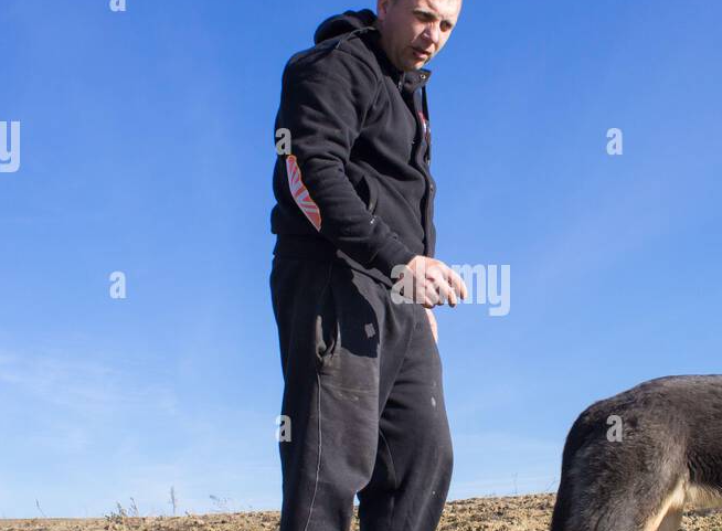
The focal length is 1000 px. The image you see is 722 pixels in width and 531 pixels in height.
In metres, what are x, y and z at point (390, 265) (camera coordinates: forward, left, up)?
(4.93, -0.15, 0.00)

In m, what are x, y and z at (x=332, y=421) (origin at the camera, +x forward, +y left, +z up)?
(5.15, 0.14, -0.80)

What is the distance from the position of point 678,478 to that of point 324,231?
2.07m

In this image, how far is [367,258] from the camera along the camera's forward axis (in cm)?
494

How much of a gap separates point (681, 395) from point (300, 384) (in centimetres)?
191

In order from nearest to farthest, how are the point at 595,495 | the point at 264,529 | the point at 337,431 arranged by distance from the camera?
the point at 595,495
the point at 337,431
the point at 264,529

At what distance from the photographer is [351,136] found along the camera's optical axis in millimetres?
5329

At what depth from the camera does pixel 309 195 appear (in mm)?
5085

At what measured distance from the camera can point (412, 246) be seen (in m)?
5.60

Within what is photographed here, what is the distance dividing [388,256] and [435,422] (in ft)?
4.42

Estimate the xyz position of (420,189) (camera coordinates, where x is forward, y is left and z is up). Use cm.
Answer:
(572, -34, 43)

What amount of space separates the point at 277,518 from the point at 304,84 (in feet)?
29.2

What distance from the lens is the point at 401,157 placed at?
5.62m

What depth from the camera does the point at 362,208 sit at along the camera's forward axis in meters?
5.04

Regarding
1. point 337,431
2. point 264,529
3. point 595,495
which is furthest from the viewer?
point 264,529

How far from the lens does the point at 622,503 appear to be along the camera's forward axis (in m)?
4.28

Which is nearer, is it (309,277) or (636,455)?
(636,455)

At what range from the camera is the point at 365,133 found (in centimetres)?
549

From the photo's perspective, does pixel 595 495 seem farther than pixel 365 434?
No

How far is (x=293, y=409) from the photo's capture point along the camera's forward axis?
5.22m

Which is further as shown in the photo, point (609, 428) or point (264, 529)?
point (264, 529)

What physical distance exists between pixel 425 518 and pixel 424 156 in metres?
2.13

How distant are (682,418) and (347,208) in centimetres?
190
